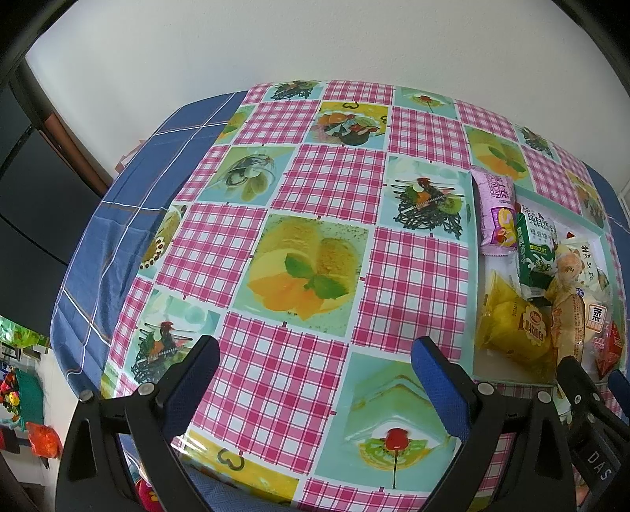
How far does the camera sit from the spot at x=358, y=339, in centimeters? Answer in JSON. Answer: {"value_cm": 20.2}
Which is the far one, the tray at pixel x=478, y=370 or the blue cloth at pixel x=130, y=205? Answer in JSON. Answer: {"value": "blue cloth"}
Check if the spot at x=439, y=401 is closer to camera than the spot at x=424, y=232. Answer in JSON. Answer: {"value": true}
